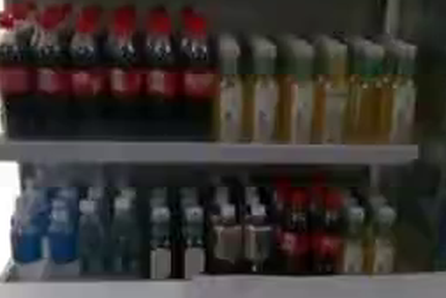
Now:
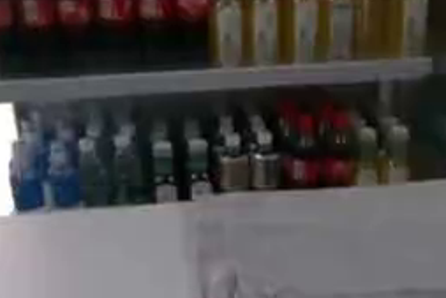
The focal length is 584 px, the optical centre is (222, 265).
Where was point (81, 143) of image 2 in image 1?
[83, 204]
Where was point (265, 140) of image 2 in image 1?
[258, 212]
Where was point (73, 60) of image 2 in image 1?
[82, 127]
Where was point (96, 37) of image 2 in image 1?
[104, 107]
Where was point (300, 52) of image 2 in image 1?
[296, 133]
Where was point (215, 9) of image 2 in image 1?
[219, 89]
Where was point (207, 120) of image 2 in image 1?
[204, 190]
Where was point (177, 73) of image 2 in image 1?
[179, 145]
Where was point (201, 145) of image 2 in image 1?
[198, 213]
